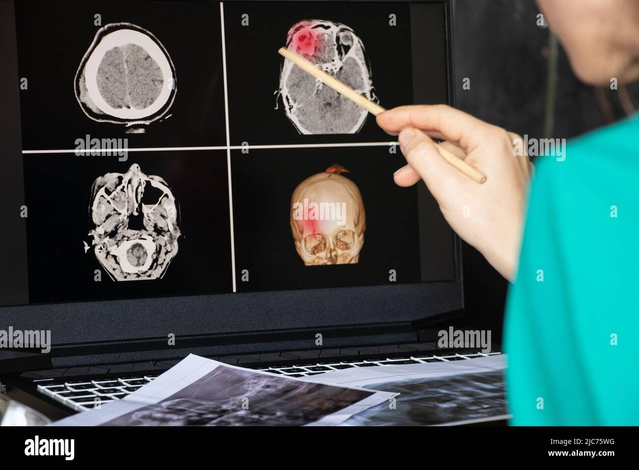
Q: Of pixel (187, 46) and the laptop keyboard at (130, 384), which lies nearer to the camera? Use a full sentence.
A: Of the laptop keyboard at (130, 384) and pixel (187, 46), the one nearer the lens is the laptop keyboard at (130, 384).
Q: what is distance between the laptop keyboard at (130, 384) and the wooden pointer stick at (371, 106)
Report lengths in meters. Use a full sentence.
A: As the crow flies, the laptop keyboard at (130, 384) to the wooden pointer stick at (371, 106) is 0.259 m.
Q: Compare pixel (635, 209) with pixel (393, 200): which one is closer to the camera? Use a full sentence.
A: Between pixel (635, 209) and pixel (393, 200), the one that comes first in depth is pixel (635, 209).
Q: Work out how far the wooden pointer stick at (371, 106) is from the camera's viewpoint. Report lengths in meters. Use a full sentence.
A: The range from the camera to the wooden pointer stick at (371, 106) is 0.703 m.
